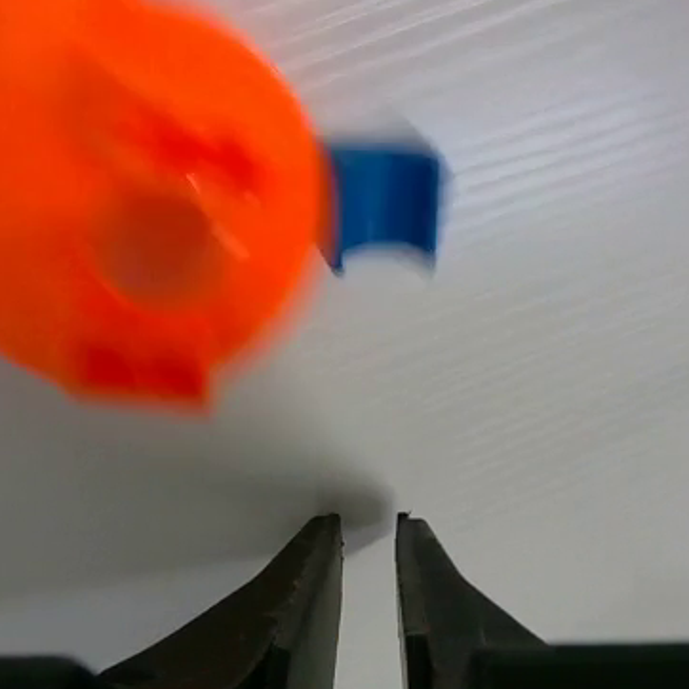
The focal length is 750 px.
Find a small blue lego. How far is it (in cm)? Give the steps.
Location: (383, 196)
Opposite edges: (383, 137), (383, 248)
Size in pixels = 248 - 137 = 111 px
True size ≈ 1.6 cm
Distance = focal length × true size / size in pixels = 750 × 1.6 / 111 = 10.8 cm
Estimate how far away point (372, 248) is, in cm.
11.3
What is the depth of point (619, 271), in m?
0.135
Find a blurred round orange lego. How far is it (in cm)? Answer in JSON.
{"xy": [117, 193], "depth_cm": 9.0}
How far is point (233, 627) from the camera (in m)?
0.092
